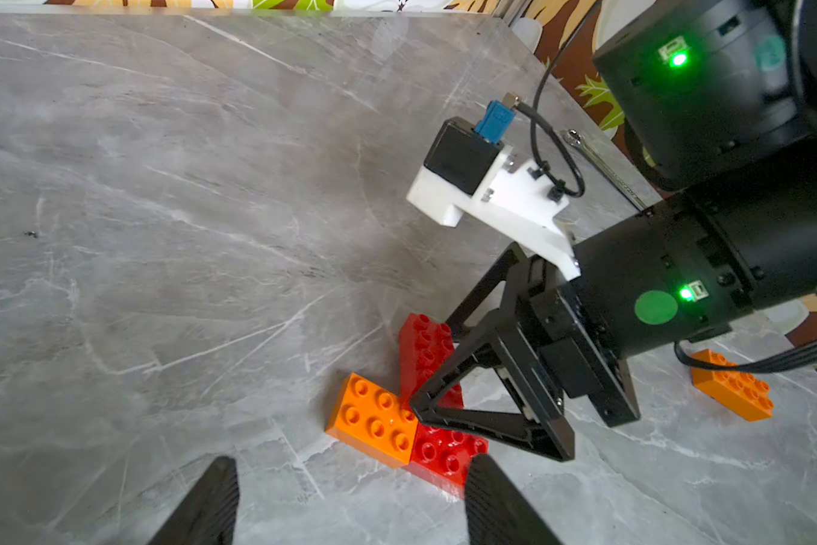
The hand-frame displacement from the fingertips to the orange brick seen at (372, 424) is 1.2 cm right, 9.9 cm down and 10.2 cm forward.
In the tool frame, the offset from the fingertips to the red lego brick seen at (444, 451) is 5.5 cm right, 12.1 cm down and 10.2 cm forward.
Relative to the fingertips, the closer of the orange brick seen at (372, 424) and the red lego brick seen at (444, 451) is the orange brick.
